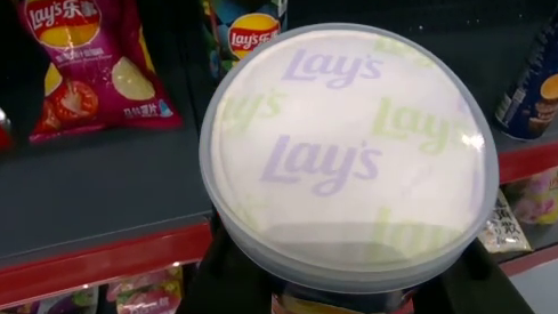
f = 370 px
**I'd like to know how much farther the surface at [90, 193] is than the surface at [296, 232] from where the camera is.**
32.9 cm.

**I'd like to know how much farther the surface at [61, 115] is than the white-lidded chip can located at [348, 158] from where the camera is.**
36.4 cm.

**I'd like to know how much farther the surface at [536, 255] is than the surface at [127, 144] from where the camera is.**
35.8 cm.

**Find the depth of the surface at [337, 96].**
7.8 cm.

